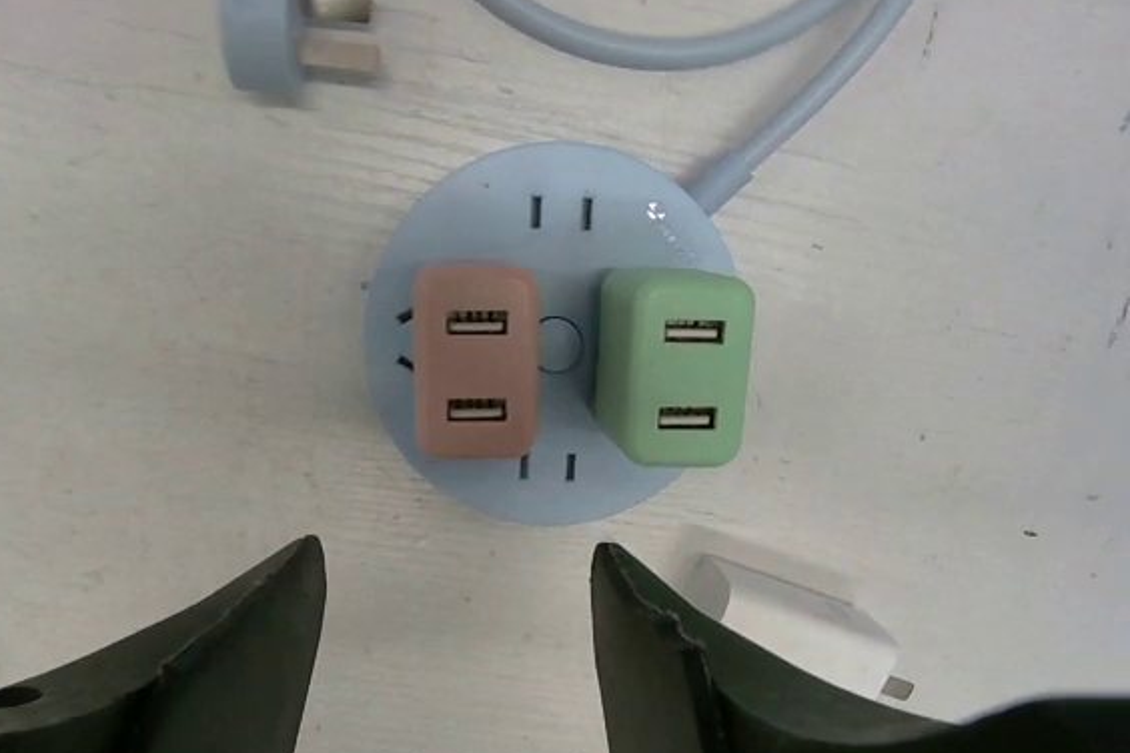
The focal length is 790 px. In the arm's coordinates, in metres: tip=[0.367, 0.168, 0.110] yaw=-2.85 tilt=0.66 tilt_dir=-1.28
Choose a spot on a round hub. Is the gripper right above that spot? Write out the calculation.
Round hub: pixel (549, 209)
Going straight down, the gripper lands at: (466, 475)
Offset right in the picture ≈ 0.021 m
Offset up in the picture ≈ 0.070 m
Picture right, in the arm's axes = (cos(yaw), sin(yaw)) = (cos(-2.85), sin(-2.85)) = (-0.958, -0.287)
Picture up, in the arm's axes = (-sin(yaw), cos(yaw)) = (0.287, -0.958)
Move = offset right × picture right + offset up × picture up = 0.021 × (-0.958, -0.287) + 0.070 × (0.287, -0.958) = (0.000, -0.073) m
New position = tip + move = (0.367, 0.168) + (0.000, -0.073) = (0.367, 0.095) m
Distance to move = √(0.000² + (-0.073)²) = 0.073 m
Lined up (within 0.02 m)? 0.073 ≥ 0.02, so no
